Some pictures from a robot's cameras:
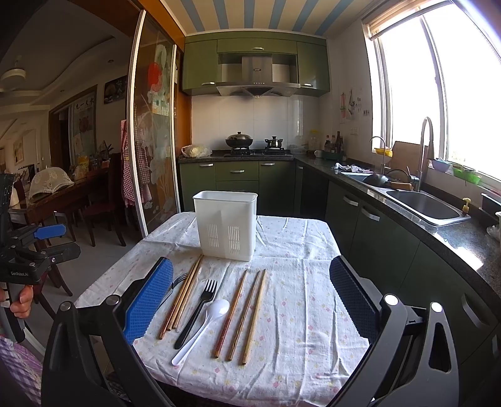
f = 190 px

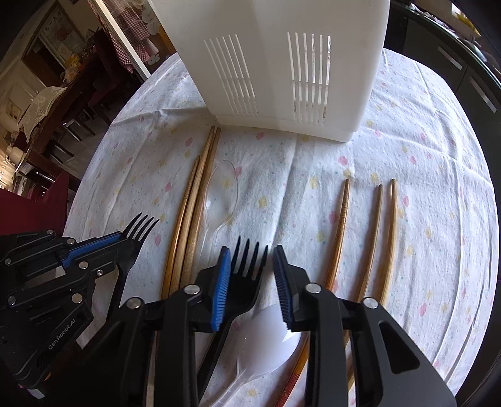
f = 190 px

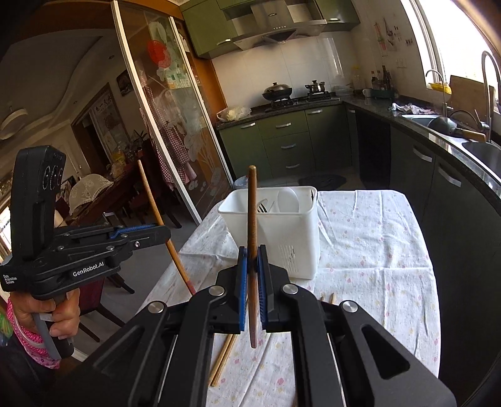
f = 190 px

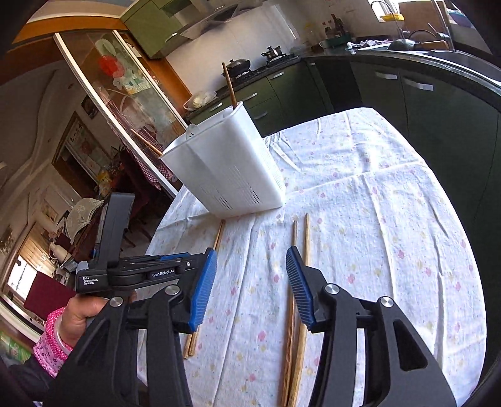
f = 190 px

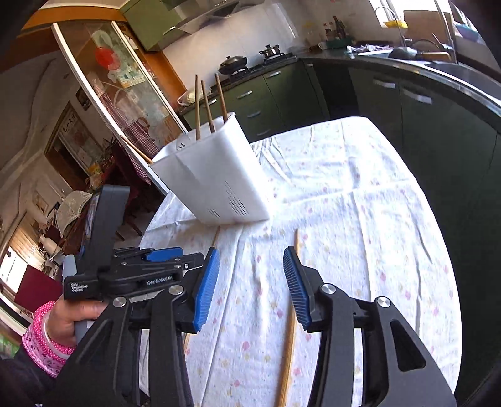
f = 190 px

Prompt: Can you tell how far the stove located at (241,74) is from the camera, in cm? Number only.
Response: 163

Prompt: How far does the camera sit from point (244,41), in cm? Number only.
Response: 157

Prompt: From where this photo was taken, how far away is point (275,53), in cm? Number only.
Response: 147

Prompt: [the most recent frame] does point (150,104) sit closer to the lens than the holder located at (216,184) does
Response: no

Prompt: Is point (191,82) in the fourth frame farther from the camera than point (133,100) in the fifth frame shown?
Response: yes

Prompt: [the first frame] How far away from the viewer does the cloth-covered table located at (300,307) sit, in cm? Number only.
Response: 32

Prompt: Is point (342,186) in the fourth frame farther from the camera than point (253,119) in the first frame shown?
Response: no

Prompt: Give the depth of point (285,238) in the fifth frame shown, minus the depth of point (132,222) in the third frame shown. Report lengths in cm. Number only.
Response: -222

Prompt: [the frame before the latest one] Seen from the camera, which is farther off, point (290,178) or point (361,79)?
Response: point (361,79)

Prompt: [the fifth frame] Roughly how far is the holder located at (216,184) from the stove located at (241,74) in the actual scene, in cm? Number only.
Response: 190

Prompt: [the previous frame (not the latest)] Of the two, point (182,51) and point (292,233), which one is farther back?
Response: point (182,51)

